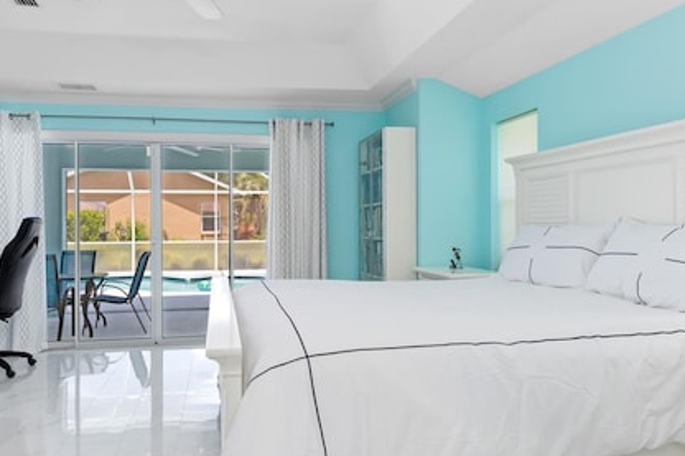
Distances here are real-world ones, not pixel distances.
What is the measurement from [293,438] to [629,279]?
1.70 m

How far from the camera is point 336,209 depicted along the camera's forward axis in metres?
5.41

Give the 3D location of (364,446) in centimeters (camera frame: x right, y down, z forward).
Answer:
(6, 63, 161)

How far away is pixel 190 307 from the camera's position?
583 centimetres

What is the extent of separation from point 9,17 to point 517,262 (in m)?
3.92

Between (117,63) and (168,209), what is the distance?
1.41 m

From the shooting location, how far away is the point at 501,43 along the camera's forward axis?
3.64 m

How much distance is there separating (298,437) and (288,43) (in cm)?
370

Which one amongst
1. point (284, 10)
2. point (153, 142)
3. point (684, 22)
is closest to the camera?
point (684, 22)

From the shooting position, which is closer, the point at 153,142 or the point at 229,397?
the point at 229,397

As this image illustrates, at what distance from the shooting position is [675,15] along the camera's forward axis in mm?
2812

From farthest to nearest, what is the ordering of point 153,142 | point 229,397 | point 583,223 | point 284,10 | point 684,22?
point 153,142 > point 284,10 > point 583,223 > point 684,22 > point 229,397

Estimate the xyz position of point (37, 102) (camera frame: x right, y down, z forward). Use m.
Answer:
(-2.72, -1.12, 4.78)

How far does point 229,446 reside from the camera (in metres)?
1.52

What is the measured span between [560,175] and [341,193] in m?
2.39

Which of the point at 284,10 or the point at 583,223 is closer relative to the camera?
the point at 583,223

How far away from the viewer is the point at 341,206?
543cm

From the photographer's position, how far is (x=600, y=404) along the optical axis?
5.90 feet

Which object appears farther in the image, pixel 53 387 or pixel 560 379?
pixel 53 387

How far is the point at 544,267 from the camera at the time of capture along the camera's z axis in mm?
3083

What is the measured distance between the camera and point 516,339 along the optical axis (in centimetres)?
181

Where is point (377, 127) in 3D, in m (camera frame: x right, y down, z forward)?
(0.34, -0.99, 5.46)

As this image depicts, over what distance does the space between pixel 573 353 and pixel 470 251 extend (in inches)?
108
